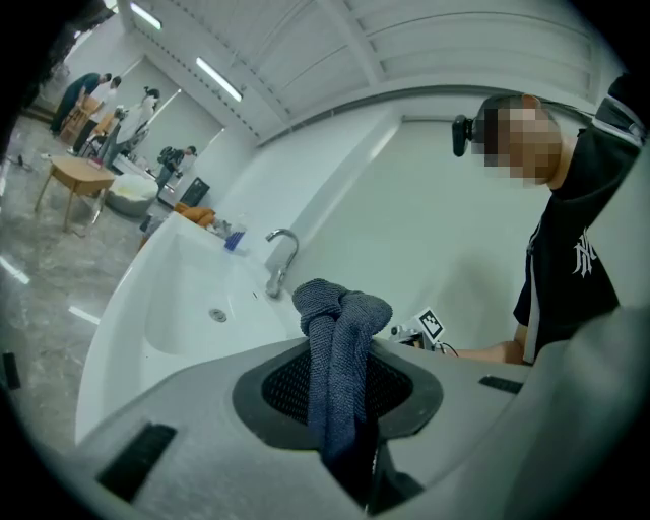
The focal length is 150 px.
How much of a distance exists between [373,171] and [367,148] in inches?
8.53

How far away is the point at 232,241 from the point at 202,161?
408.7 centimetres

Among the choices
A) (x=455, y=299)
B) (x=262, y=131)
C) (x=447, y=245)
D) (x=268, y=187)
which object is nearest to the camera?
(x=455, y=299)

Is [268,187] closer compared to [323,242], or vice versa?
[323,242]

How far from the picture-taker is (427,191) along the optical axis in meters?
0.734

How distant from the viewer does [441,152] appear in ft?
2.581

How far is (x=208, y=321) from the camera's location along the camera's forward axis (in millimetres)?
408

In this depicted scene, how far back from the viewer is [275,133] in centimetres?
277.3

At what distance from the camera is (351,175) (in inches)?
39.93

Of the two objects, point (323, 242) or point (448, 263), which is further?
point (323, 242)

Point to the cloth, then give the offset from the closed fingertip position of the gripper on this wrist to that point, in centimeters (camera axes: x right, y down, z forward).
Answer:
(340,329), offset (-0.1, -1.4, -2.8)

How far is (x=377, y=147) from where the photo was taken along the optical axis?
3.500ft

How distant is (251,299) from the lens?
0.544 m

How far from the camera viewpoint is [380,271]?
0.686 metres

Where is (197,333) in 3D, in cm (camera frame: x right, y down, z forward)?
(-37.4, 21.0, 33.4)

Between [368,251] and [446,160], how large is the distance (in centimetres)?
82.1

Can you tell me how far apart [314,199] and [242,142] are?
4283 millimetres

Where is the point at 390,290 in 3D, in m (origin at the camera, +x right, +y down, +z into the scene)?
(0.265, 0.133, 0.628)
